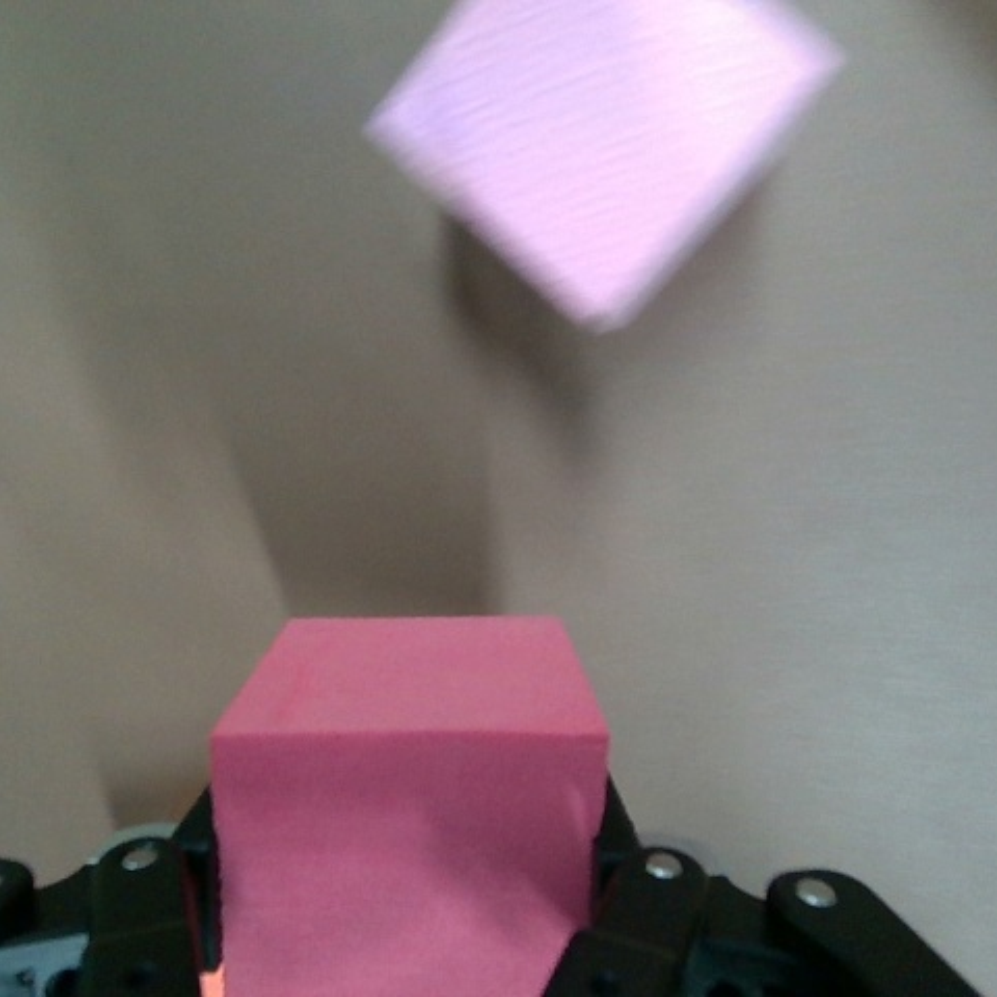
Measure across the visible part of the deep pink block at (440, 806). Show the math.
True span ≈ 5.7 cm
Edges: (214, 806), (601, 806)
Apparent span = 601 − 214 = 387 px
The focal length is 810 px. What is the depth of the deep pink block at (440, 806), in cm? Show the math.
Depth = focal length × true span ÷ apparent span = 810 × 5.7 ÷ 387 = 11.9 cm
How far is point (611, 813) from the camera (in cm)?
13.0
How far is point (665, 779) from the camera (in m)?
0.233
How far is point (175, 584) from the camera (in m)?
0.256
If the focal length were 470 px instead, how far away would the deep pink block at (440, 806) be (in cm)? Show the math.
Depth = focal length × true span ÷ apparent span = 470 × 5.7 ÷ 387 = 6.9 cm
